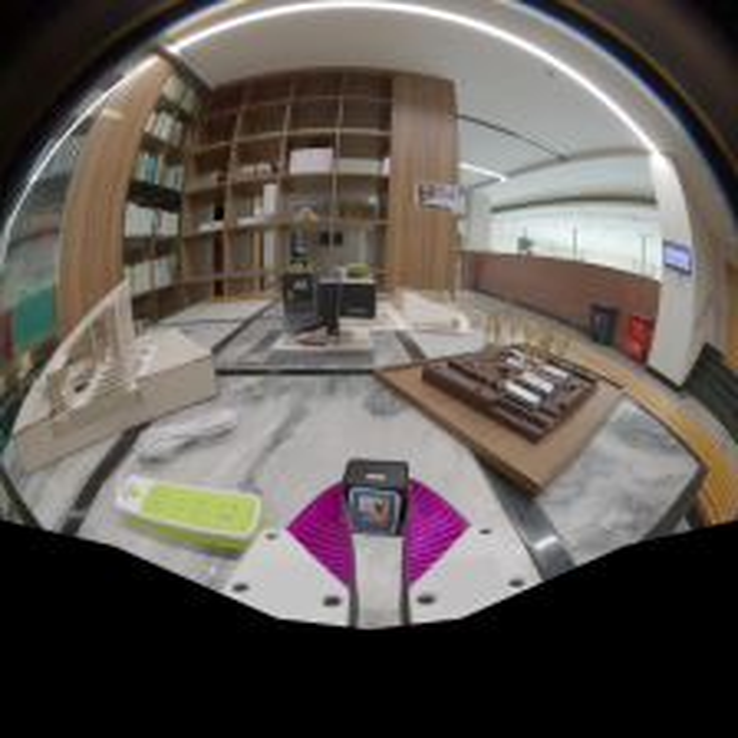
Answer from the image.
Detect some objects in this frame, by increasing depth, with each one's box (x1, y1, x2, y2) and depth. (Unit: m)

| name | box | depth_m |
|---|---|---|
| green and white power strip | [115, 474, 270, 550] | 0.230 |
| white cable | [115, 409, 237, 491] | 0.321 |
| brown architectural model | [422, 339, 596, 441] | 0.506 |
| white architectural model | [395, 287, 468, 333] | 1.189 |
| white box | [290, 148, 333, 175] | 2.308 |
| black trash bin | [590, 303, 619, 346] | 3.381 |

